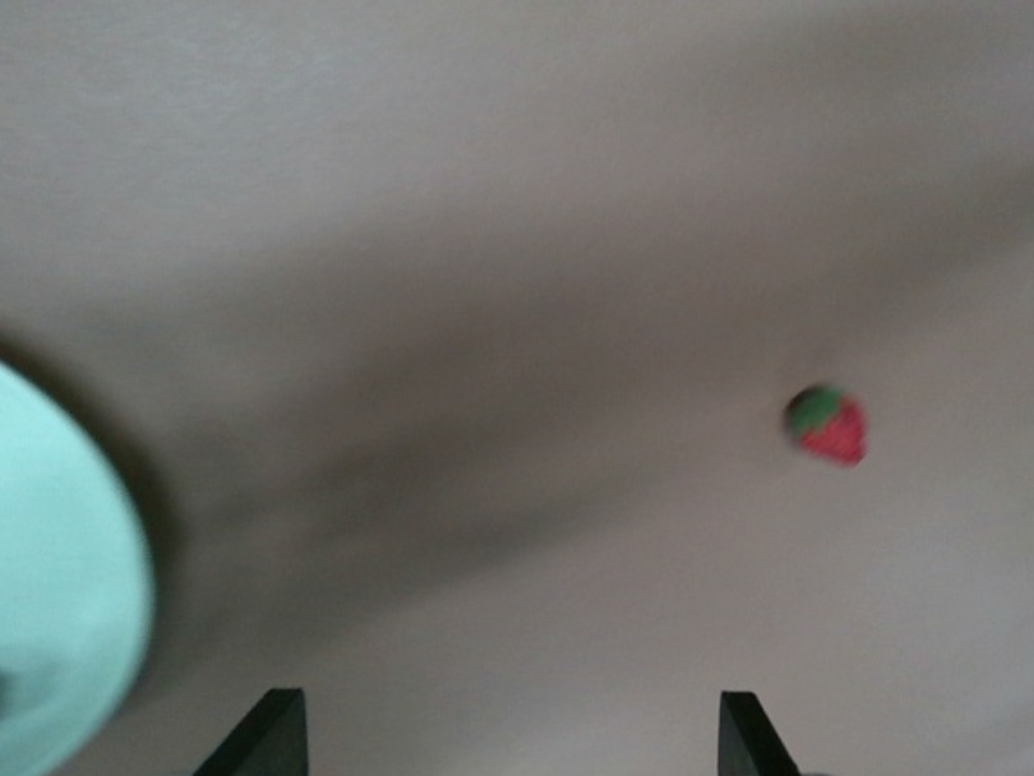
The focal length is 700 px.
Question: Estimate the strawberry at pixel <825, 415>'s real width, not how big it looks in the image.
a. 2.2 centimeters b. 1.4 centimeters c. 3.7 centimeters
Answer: c

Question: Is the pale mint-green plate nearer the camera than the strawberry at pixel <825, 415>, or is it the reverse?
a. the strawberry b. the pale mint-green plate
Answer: b

